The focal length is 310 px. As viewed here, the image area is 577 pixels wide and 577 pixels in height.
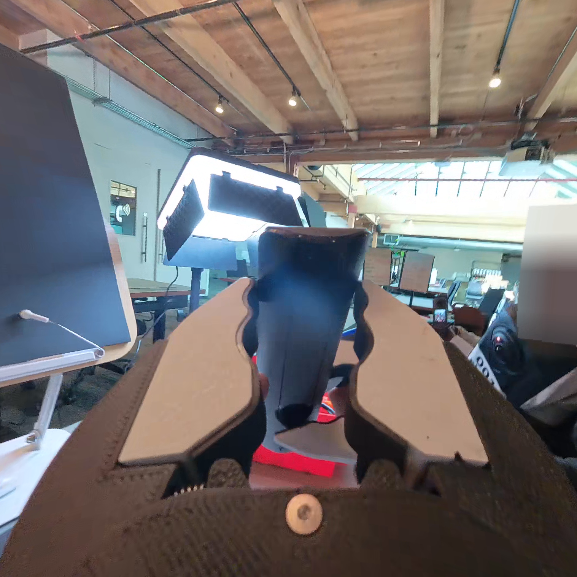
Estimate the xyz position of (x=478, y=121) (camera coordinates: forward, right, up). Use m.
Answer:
(4.413, 2.770, 2.395)

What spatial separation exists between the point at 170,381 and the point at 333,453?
137 millimetres

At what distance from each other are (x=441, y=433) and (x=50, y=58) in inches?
224.61

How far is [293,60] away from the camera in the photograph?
12.692 feet

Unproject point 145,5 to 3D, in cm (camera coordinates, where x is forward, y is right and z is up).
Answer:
(299.1, -126.0, 251.9)

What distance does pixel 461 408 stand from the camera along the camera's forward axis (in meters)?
0.07

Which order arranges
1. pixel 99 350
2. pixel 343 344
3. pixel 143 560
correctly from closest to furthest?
pixel 143 560 → pixel 343 344 → pixel 99 350

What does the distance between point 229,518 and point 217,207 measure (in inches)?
18.62

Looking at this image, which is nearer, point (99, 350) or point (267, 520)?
point (267, 520)

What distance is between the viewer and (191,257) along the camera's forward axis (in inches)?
29.10

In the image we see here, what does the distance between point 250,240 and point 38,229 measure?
41.8 cm

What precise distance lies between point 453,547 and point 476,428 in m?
0.03

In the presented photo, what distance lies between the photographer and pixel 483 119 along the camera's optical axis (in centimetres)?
442.3

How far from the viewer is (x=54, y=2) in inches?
136.51

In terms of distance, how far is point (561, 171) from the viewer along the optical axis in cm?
455.3

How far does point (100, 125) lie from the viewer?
4712 mm

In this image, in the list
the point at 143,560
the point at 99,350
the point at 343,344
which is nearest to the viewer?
the point at 143,560

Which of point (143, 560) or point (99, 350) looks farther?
point (99, 350)

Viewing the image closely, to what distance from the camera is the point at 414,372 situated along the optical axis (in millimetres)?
79

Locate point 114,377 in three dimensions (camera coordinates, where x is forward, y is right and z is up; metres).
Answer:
(2.434, -1.336, -0.702)

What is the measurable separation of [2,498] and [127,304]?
0.27 metres

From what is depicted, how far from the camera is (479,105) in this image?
4168mm
